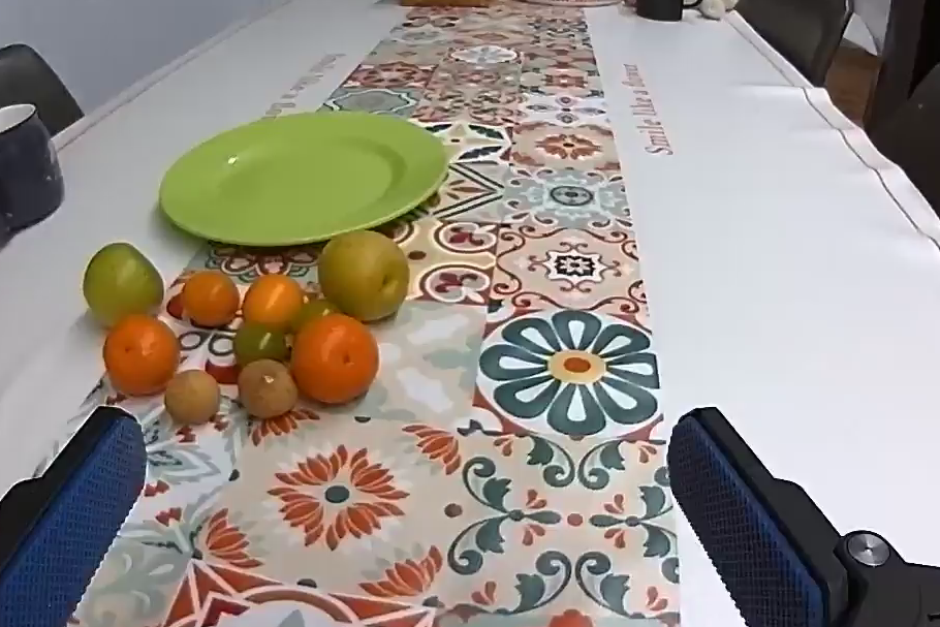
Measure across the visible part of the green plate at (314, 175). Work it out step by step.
Real span: about 21.6 cm
Edges: (159, 202), (445, 153)
Apparent span = sqrt((445 - 159)^2 + (202 - 153)^2) = 290 px
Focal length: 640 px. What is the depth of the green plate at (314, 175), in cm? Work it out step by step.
Distance = focal length * real span / apparent span = 640 * 21.6 / 290 = 47.7 cm
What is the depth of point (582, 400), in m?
0.286
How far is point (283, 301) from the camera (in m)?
0.327
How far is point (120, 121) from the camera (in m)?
0.656
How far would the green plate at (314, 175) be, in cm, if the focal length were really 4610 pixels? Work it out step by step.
Distance = focal length * real span / apparent span = 4610 * 21.6 / 290 = 343.4 cm
